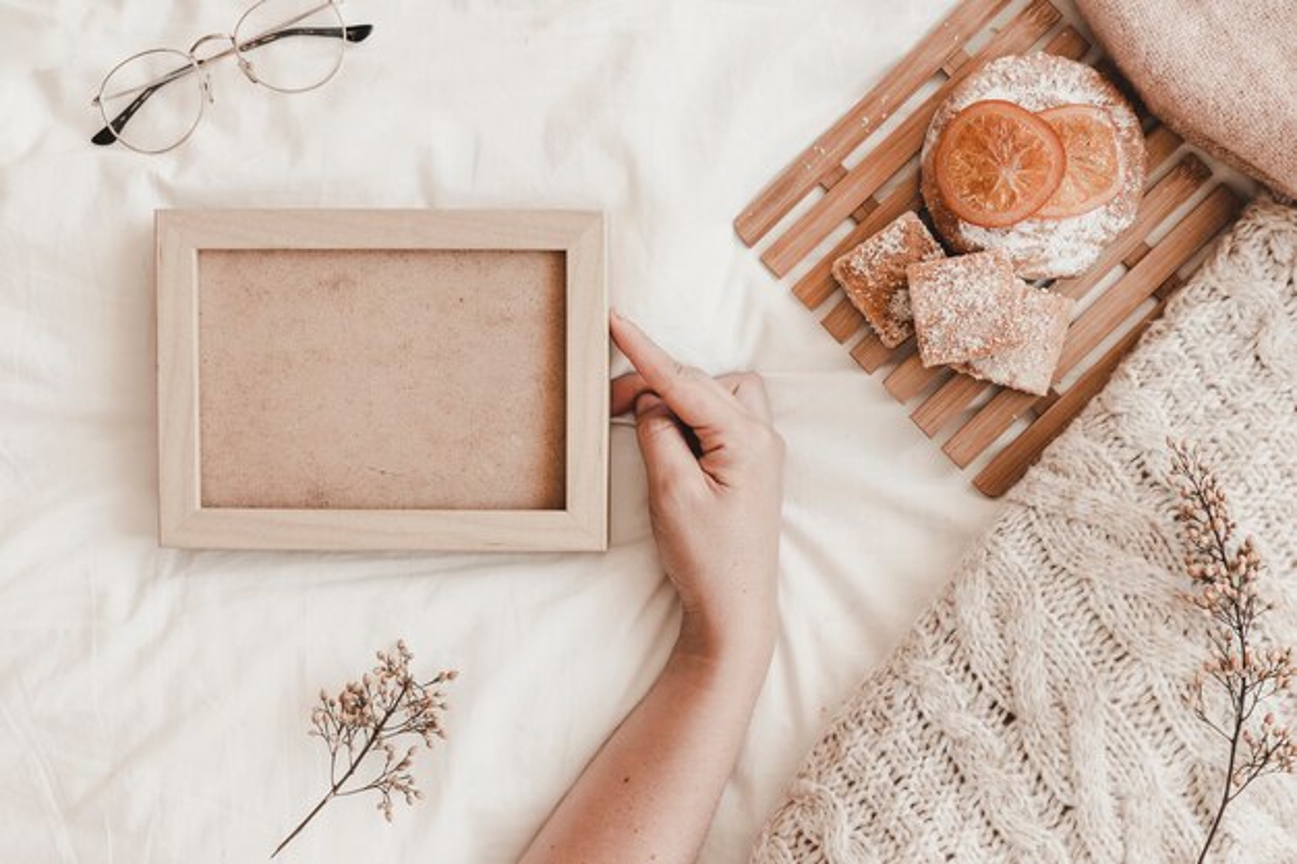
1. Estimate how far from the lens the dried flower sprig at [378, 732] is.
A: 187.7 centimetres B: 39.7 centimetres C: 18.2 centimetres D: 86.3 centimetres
D: 86.3 centimetres
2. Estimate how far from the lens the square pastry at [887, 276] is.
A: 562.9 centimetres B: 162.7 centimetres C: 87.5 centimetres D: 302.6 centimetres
C: 87.5 centimetres
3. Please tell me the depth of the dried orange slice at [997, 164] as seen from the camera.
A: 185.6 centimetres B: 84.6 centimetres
B: 84.6 centimetres
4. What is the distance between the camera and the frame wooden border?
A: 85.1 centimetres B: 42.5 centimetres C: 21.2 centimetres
A: 85.1 centimetres
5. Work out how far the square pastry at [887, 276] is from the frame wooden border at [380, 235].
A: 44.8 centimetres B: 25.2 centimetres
B: 25.2 centimetres
